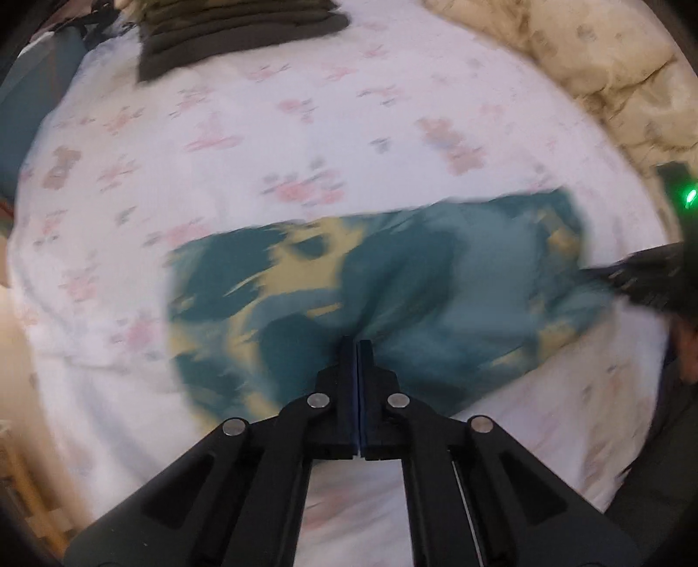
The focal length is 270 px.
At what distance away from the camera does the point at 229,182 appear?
184 mm

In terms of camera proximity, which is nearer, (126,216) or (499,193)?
(126,216)

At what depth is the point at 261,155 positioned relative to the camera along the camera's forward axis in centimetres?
19.6

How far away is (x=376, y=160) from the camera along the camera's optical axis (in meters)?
0.206

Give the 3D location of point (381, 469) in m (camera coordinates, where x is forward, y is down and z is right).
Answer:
(0.131, 0.112, 0.018)

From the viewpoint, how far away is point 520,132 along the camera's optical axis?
25.3 centimetres

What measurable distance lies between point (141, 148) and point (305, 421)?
0.953 ft

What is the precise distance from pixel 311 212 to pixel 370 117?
4.92 inches

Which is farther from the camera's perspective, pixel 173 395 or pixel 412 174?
pixel 412 174

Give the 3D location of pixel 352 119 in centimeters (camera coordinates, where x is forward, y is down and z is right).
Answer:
(22.0, -15.2, 0.2)

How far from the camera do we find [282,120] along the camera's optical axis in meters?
0.211

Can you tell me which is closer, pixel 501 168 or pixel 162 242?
pixel 162 242

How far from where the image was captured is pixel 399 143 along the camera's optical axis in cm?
21.7

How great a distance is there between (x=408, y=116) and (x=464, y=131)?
0.064 meters

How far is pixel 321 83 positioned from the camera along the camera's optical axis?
0.236 metres

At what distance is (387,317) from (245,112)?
0.233 m

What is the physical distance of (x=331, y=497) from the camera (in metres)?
0.122
